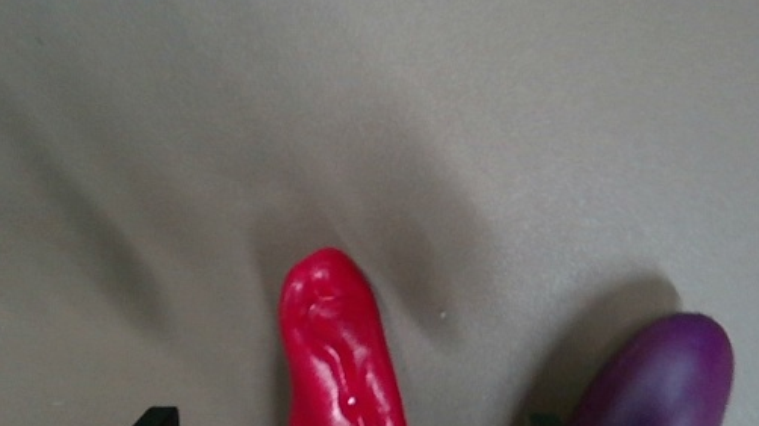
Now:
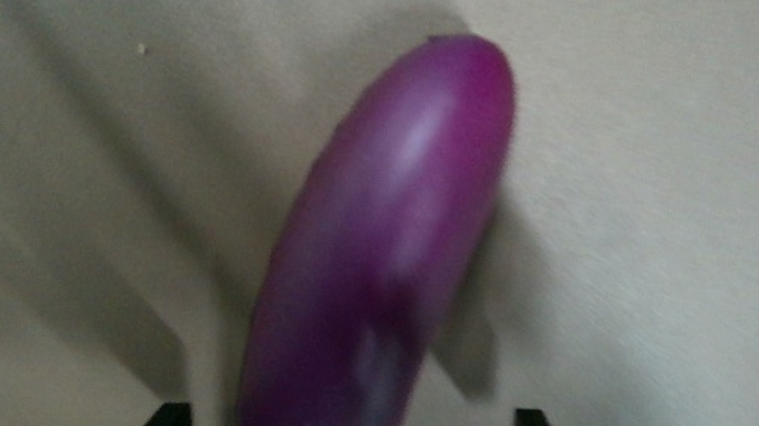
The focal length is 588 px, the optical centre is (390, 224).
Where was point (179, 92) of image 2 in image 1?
[470, 347]
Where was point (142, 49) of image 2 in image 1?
[447, 319]
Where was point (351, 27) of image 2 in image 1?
[595, 299]
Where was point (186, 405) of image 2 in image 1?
on the gripper
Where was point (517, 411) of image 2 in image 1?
on the gripper
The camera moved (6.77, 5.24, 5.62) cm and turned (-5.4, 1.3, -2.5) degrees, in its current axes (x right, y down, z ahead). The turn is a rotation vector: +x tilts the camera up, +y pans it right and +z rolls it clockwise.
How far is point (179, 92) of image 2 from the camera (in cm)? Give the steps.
In image 1: (470, 347)
Lens distortion: small
With the camera's turn undone = (470, 347) rotated by (5.4, -1.3, 2.5) degrees = (451, 293)
Disparity in x = 451 - 179 = 272 px
Pixels from centre = 451 - 390 = 61 px
Depth = (focal length * move right - pixels from centre * move ahead) / disparity = (588 * 6.77 - 61 * 5.62) / 272 = (3980.76 - 342.82) / 272 = 3637.94 / 272 = 13.4 cm
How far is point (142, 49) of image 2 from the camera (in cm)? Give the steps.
In image 1: (447, 319)
Lens distortion: small
With the camera's turn undone = (447, 319) rotated by (5.4, -1.3, 2.5) degrees = (430, 265)
Disparity in x = 430 - 142 = 288 px
Pixels from centre = 430 - 390 = 40 px
Depth = (focal length * move right - pixels from centre * move ahead) / disparity = (588 * 6.77 - 40 * 5.62) / 288 = (3980.76 - 224.8) / 288 = 3755.96 / 288 = 13.0 cm
